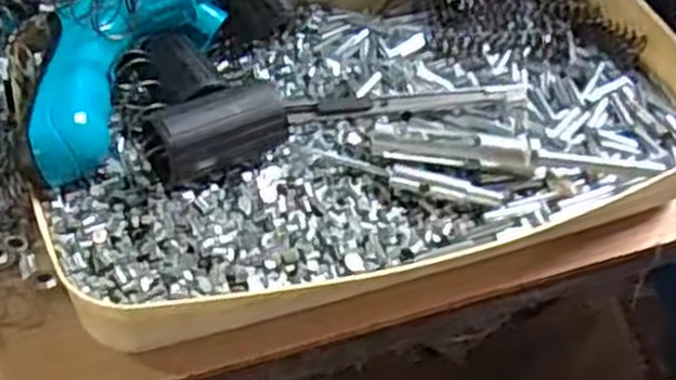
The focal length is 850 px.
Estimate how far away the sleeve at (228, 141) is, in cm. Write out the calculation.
Edges: (150, 155), (288, 111)
Actual span ≈ 6.7 cm
Apparent span = √((288 - 150)² + (155 - 111)²) = 145 px
Depth = focal length × actual span / apparent span = 850 × 6.7 / 145 = 39.3 cm
